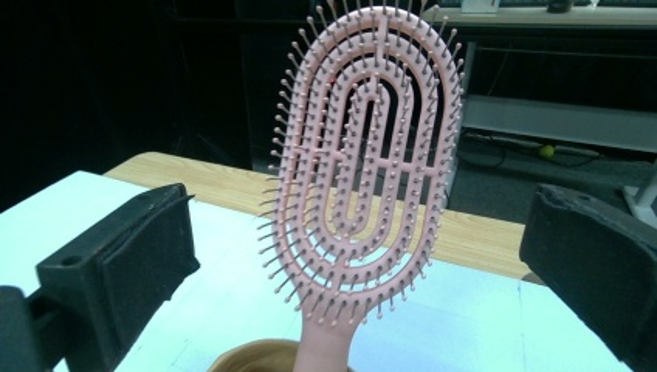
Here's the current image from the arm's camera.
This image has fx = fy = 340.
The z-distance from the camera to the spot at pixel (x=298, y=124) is 5.9 inches.
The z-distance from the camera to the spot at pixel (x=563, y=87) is 53.6 inches.
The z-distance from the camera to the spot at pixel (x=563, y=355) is 8.3 inches.
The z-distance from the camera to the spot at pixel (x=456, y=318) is 9.4 inches.
